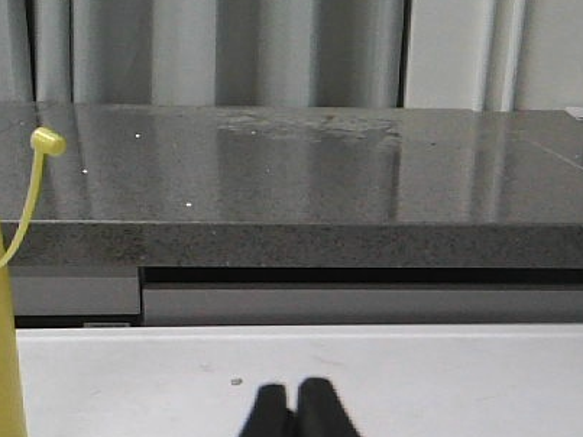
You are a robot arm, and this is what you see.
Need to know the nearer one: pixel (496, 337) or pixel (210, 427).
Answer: pixel (210, 427)
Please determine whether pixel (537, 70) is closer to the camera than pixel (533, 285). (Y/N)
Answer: N
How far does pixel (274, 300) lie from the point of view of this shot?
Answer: 615 millimeters
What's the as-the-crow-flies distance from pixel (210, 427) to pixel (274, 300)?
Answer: 165 millimeters
